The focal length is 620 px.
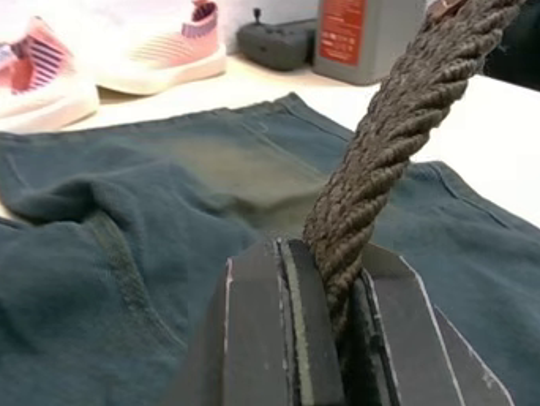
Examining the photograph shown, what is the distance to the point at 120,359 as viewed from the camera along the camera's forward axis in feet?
0.87

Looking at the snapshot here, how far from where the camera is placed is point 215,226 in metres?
0.34

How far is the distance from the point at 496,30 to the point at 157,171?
1.049ft

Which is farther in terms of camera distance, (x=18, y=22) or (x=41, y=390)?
(x=18, y=22)

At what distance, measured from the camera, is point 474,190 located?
446 mm

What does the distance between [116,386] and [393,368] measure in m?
0.21

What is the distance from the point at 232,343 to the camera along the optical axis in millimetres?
66

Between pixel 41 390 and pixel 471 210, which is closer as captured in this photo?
pixel 41 390

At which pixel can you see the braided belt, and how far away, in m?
(416, 120), 0.078 m

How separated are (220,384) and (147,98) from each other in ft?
1.80

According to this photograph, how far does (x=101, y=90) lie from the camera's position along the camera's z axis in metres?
0.59

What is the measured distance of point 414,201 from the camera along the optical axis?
0.43 m

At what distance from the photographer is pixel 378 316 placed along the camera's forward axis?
69 mm

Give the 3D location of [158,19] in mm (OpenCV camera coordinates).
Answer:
(-116, -189, 655)

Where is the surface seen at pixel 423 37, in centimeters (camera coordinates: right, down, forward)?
(2.3, -2.4, 9.2)

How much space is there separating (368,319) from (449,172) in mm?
410

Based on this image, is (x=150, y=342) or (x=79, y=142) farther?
(x=79, y=142)

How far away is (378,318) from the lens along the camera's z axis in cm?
6.9
